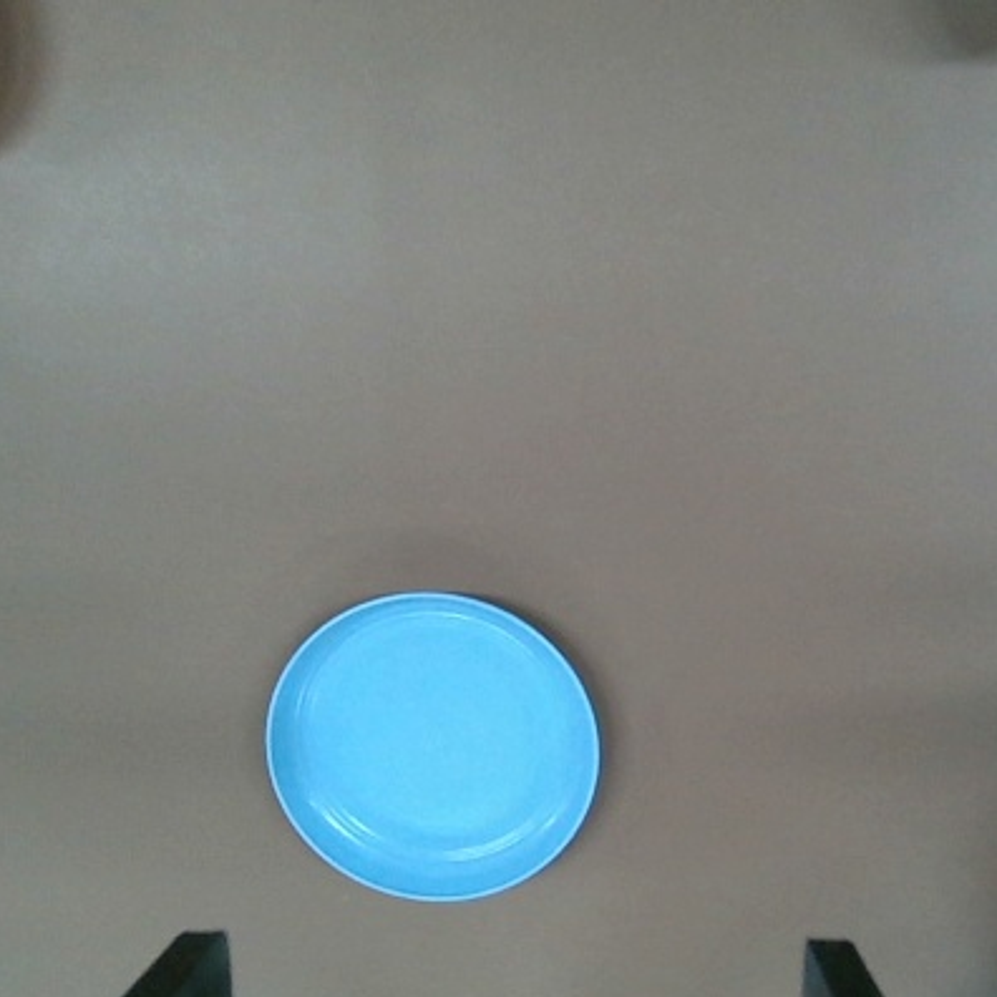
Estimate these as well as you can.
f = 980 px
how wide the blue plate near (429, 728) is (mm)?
200 millimetres
